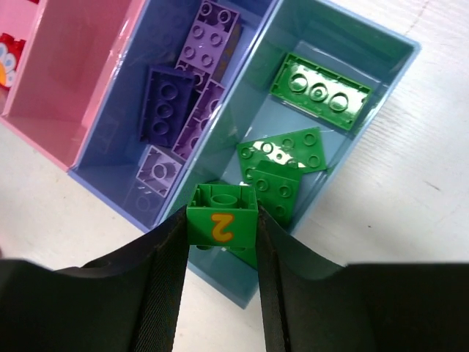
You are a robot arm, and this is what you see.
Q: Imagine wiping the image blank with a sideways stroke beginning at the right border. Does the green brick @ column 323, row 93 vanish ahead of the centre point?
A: Yes.
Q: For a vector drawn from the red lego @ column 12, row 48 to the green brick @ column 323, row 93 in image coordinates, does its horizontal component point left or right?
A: Right.
